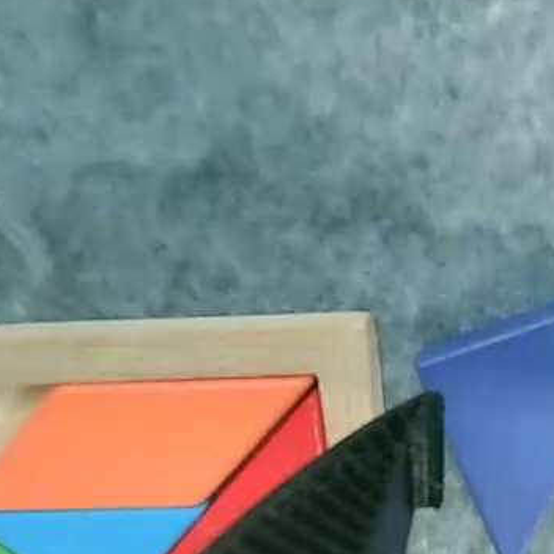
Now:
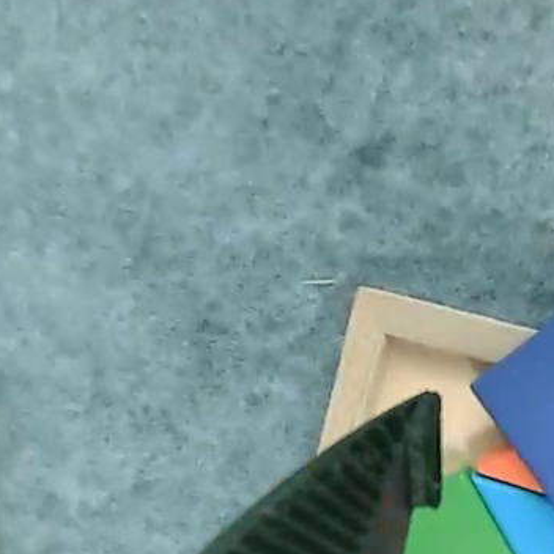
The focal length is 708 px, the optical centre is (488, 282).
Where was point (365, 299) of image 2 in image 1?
out of view
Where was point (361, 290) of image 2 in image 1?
out of view
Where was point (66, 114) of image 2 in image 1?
out of view
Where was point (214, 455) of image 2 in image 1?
out of view
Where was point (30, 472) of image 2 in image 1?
out of view
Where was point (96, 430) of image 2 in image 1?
out of view
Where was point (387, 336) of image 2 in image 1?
out of view
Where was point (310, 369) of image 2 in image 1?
out of view
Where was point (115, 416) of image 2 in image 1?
out of view
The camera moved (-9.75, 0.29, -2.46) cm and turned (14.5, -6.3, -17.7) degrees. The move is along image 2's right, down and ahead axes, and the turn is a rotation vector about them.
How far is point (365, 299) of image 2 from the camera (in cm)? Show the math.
In image 1: out of view, so can't triangulate
Depth ≈ 17.2 cm
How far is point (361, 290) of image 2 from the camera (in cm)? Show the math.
In image 1: out of view, so can't triangulate
Depth ≈ 17.2 cm
